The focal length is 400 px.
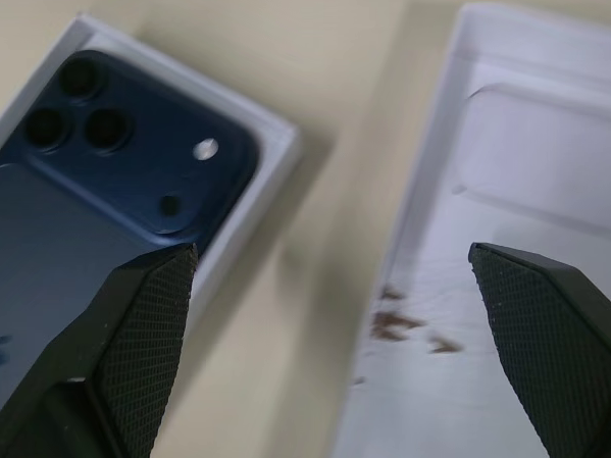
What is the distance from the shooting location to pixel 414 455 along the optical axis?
0.12m

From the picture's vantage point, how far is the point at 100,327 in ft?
0.20

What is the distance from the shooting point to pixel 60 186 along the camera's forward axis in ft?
0.43

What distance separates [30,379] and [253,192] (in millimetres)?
83

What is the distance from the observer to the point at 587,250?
4.98 inches

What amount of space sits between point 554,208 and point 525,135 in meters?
0.03

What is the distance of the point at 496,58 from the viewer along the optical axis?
13.8 cm

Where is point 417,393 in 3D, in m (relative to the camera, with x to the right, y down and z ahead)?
(0.035, 0.051, 0.124)

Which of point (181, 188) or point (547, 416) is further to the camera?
point (181, 188)

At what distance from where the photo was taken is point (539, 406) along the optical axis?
0.241ft

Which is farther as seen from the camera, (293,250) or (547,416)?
(293,250)

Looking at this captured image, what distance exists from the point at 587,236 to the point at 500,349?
2.60 inches

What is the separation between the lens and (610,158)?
0.13m

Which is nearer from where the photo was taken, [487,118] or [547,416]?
[547,416]

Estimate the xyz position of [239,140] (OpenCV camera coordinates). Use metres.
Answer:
(-0.021, -0.028, 0.127)

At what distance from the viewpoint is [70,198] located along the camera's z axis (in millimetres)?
130

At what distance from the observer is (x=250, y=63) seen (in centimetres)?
14.9

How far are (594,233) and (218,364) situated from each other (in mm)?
128

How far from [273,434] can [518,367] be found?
0.08m

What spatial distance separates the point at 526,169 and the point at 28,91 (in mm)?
174

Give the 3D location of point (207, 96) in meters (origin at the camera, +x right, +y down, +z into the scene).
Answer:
(-0.034, -0.046, 0.137)
